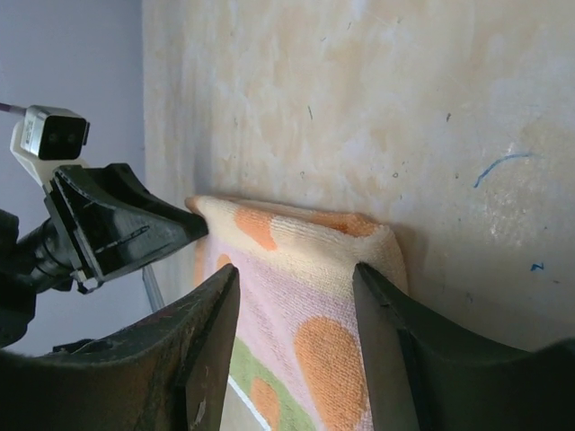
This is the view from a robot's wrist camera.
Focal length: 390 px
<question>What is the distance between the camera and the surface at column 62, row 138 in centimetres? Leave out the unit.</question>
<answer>35.3</answer>
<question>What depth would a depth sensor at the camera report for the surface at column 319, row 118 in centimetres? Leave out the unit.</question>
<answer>17.8</answer>
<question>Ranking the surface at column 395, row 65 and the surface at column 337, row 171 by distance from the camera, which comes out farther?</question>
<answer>surface at column 337, row 171</answer>
